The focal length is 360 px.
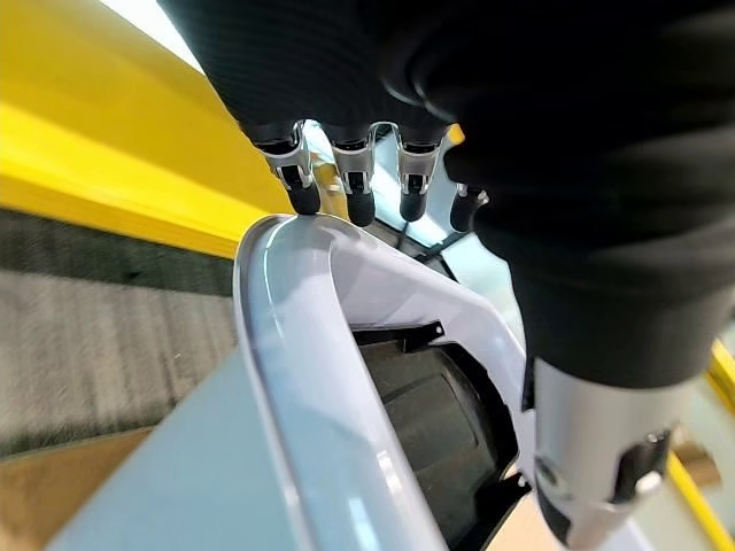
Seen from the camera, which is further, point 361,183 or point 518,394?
point 518,394

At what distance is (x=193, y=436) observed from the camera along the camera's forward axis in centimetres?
11.9

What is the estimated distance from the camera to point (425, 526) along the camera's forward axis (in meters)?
0.084

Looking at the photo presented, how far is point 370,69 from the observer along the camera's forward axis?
0.071m

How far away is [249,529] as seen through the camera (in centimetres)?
9.9

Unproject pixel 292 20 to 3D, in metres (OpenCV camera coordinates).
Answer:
(-0.014, -0.047, 0.061)

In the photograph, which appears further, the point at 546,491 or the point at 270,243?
the point at 270,243

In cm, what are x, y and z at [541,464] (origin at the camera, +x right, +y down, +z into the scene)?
(4.0, 4.0, 8.6)

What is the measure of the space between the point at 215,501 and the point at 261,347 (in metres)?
0.050

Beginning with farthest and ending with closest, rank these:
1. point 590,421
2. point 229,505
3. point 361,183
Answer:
point 361,183
point 229,505
point 590,421

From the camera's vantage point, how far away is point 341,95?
0.257 ft

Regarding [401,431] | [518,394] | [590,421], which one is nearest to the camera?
[590,421]

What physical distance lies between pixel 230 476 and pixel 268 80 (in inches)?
4.16

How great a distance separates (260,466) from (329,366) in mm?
36

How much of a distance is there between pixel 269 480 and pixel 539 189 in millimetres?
97

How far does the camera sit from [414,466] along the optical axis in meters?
0.231

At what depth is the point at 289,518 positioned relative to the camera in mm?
80

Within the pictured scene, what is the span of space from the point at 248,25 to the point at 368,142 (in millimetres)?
76

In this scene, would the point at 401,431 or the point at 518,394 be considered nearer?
the point at 401,431

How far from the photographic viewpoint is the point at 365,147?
137 millimetres

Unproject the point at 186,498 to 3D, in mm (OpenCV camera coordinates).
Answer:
(-59, 64, 114)

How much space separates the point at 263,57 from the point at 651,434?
10.3 cm

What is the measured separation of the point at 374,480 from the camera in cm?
8.4
